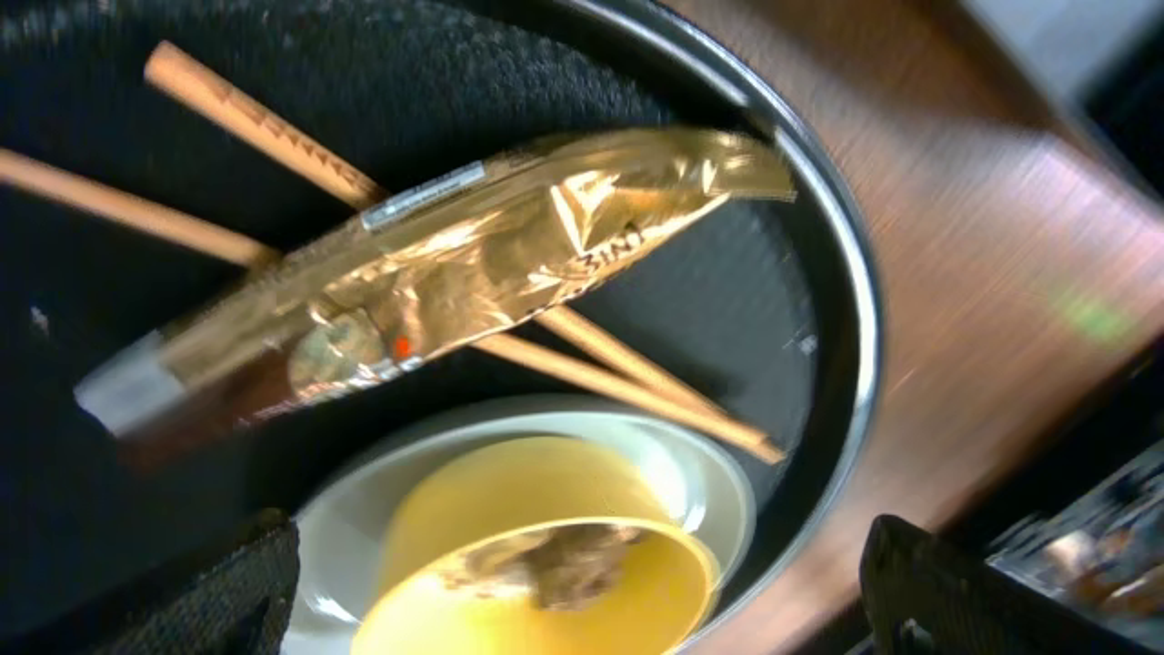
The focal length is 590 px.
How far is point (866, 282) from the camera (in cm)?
18.4
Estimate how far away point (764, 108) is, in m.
0.14
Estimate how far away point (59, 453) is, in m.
0.17
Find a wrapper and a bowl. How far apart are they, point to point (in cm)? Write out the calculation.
Wrapper: pixel (479, 248), depth: about 13.3 cm
Bowl: pixel (535, 483), depth: about 17.4 cm
Offset in the image plane: about 6.5 cm
Depth offset = 17.4 - 13.3 = 4.1 cm
Straight-line distance = sqrt(offset in the image plane^2 + depth offset^2) = sqrt(6.5^2 + 4.1^2) = 7.7 cm
